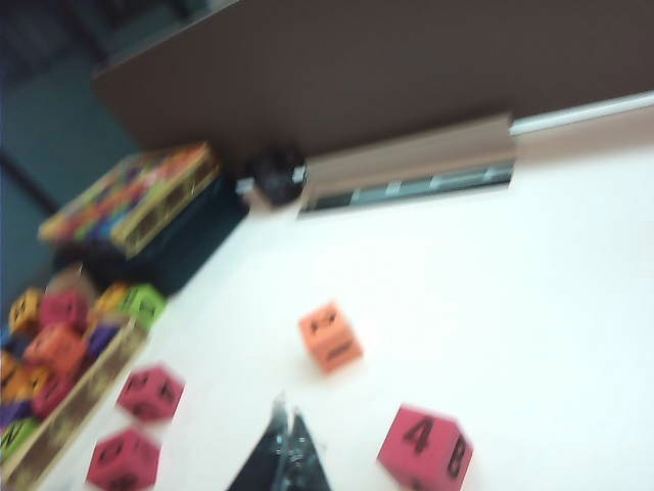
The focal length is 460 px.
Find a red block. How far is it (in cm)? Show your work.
Location: (150, 393)
Opposite edges: (127, 380), (177, 405)
Apparent size = √((177 - 127)² + (405 - 380)²) = 56 px
Physical size ≈ 7.1 cm
Distance = focal length × physical size / apparent size = 460 × 7.1 / 56 = 58.3 cm
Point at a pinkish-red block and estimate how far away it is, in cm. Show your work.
Location: (425, 452)
Opposite edges: (387, 438), (467, 465)
Apparent size = √((467 - 387)² + (465 - 438)²) = 84 px
Physical size ≈ 6.7 cm
Distance = focal length × physical size / apparent size = 460 × 6.7 / 84 = 36.7 cm
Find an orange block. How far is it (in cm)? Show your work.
Location: (328, 337)
Opposite edges: (315, 311), (342, 363)
Apparent size = √((342 - 315)² + (363 - 311)²) = 59 px
Physical size ≈ 6.4 cm
Distance = focal length × physical size / apparent size = 460 × 6.4 / 59 = 49.9 cm
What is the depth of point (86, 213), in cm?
92.7
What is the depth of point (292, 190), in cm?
88.7
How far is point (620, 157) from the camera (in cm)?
57.3
